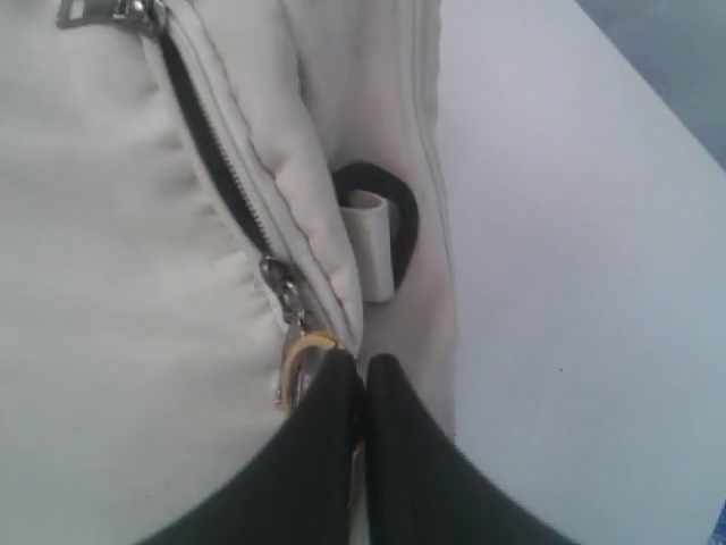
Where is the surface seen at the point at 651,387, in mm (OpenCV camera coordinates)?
(188, 91, 366)

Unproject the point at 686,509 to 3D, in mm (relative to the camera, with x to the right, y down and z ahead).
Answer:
(216, 174, 375)

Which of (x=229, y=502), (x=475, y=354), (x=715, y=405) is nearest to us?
(x=229, y=502)

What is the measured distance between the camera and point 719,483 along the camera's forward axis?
38.9cm

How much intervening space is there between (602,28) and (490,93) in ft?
0.343

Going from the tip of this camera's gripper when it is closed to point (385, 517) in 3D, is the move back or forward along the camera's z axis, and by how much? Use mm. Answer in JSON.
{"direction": "back", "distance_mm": 49}

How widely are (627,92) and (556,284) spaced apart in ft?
0.452

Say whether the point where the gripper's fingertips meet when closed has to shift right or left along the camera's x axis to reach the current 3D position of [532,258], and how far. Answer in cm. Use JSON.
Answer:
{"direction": "right", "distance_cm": 10.2}

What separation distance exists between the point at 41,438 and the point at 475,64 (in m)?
0.274

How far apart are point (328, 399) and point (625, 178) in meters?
0.329

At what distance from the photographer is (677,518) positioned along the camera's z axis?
1.221 feet

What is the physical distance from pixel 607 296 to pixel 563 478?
4.46 inches

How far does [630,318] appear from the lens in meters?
0.361

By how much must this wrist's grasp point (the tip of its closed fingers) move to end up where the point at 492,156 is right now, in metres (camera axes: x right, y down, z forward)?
(0.076, -0.085, 0.204)

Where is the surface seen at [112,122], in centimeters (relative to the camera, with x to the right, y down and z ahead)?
(-8.1, -4.1, 18.4)

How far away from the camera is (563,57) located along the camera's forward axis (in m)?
0.347

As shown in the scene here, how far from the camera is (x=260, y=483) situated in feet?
0.232

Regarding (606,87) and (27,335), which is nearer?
(27,335)

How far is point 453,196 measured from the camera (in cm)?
31.3

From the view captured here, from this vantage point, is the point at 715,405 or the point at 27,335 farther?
the point at 715,405

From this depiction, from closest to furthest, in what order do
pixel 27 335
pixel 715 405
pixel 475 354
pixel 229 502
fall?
1. pixel 229 502
2. pixel 27 335
3. pixel 475 354
4. pixel 715 405

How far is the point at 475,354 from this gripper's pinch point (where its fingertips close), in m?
0.207

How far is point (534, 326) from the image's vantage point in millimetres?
332

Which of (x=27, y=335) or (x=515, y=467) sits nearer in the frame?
(x=27, y=335)

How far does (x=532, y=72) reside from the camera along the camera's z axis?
337mm

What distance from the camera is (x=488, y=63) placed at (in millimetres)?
325
